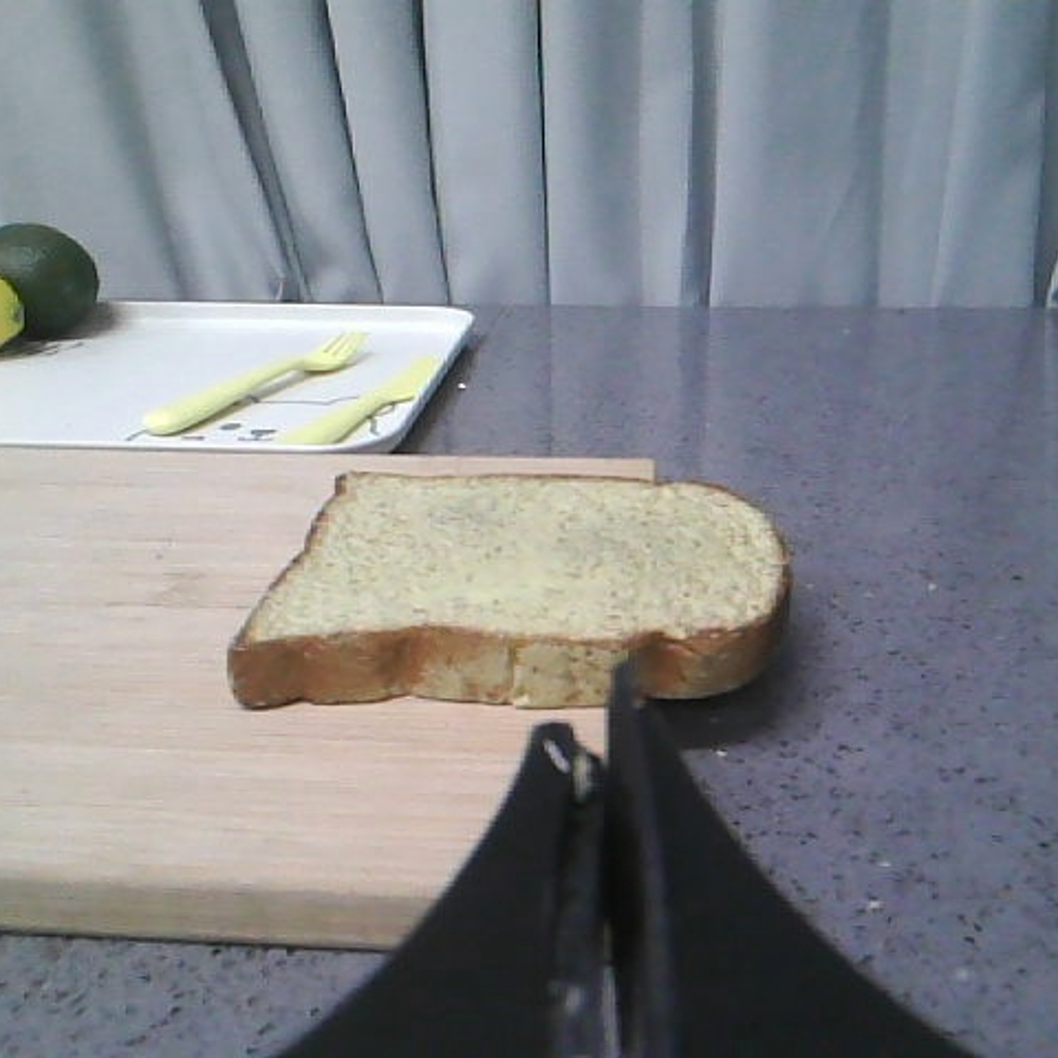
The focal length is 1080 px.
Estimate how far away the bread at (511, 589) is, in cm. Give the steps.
True span ≈ 14.0 cm
Endpoints: (267, 591), (789, 587)
Span in pixels = sqrt((789 - 267)^2 + (591 - 587)^2) = 522 px
Distance from the camera = focal length * true span / span in pixels = 1080 * 14.0 / 522 = 29.0 cm
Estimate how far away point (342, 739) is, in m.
0.260
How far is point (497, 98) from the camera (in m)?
0.714
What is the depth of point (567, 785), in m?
0.096
